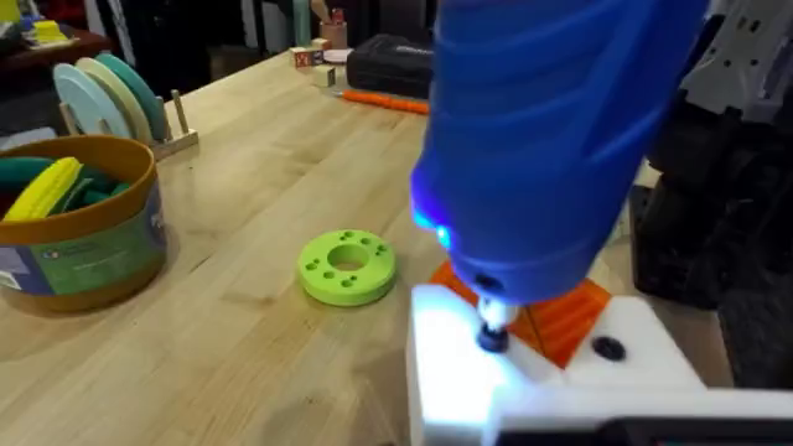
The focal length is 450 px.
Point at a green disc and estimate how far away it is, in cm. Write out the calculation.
Pixel: (348, 259)
Edge pixels: (297, 267), (395, 267)
Apparent size = 395 - 297 = 98 px
Real size: about 8.6 cm
Distance = focal length * real size / apparent size = 450 * 8.6 / 98 = 39.5 cm
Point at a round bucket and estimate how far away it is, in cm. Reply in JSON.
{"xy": [81, 255], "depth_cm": 32.9}
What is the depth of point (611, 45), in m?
0.083
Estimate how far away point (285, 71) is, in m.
0.887
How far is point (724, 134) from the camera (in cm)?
34.5
